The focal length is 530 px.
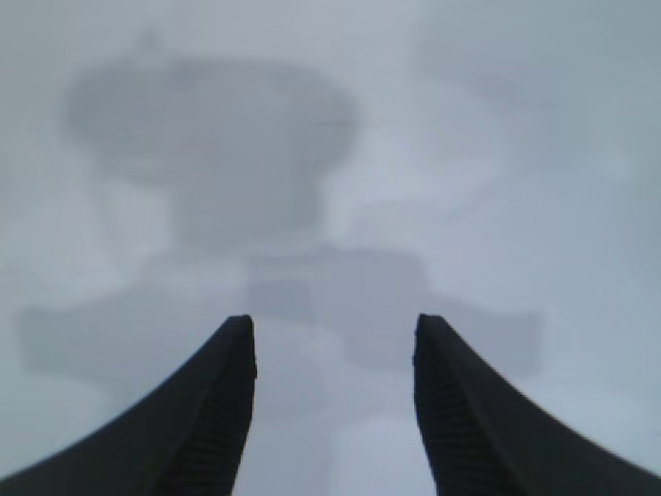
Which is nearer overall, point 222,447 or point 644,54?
point 222,447

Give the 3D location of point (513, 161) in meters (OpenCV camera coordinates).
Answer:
(0.053, -0.022, 0.160)

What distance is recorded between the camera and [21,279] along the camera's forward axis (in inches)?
6.55

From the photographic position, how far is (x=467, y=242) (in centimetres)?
16.3

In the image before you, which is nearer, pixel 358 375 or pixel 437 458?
pixel 437 458

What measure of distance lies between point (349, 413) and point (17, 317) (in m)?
0.11

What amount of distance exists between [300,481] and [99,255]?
0.316 ft

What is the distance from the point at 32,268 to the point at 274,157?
0.08 m

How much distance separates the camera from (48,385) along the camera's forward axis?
0.565 feet

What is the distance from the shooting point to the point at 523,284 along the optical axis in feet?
0.54

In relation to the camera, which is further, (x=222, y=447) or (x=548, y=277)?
(x=548, y=277)

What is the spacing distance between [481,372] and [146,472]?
0.188 feet

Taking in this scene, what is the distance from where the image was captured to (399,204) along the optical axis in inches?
6.37

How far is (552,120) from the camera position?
0.519 ft

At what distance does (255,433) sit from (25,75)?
12.9cm

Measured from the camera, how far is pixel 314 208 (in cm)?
16.2

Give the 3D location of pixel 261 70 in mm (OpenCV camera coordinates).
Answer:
(-22, -48, 156)

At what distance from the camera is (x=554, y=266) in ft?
0.54

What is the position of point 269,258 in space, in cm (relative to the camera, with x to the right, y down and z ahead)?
(-2.1, 0.8, 16.5)

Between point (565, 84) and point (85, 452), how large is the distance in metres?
0.15

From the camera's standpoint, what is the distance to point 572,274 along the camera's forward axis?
16.4 centimetres
